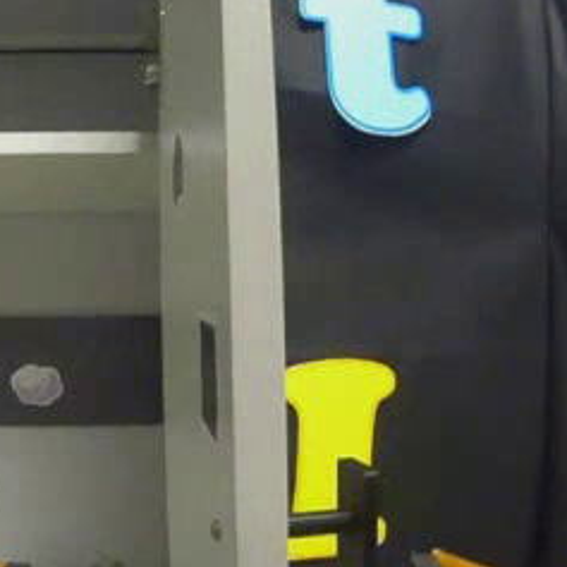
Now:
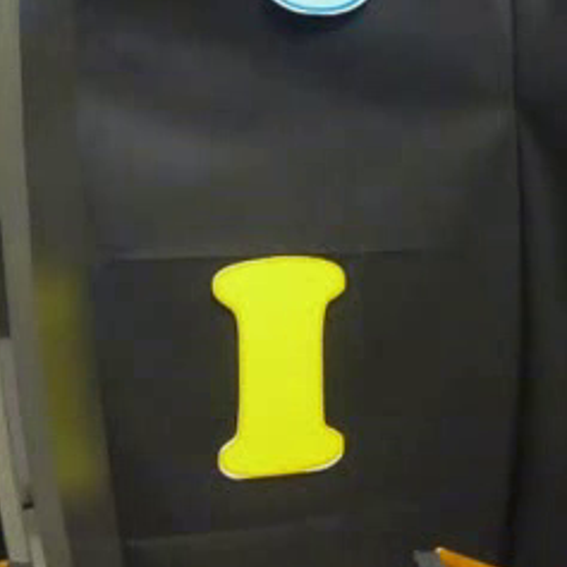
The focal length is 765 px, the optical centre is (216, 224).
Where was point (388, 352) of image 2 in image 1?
[429, 447]
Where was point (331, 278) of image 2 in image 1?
[383, 380]
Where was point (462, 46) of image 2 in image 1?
[504, 166]
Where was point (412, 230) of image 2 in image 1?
[454, 337]
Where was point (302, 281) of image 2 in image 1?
[358, 381]
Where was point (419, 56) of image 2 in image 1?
[466, 174]
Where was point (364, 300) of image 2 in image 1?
[411, 400]
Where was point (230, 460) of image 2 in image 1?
hidden
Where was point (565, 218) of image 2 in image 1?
out of view
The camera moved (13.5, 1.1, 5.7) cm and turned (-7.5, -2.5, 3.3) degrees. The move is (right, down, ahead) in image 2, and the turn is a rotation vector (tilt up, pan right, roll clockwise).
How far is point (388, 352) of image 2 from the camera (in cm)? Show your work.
Same point in image 1: (429, 447)
Lens distortion: too large to triangulate
Depth: about 100.5 cm
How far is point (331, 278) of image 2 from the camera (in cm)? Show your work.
Same point in image 1: (383, 380)
Lens distortion: too large to triangulate
Depth: about 99.1 cm
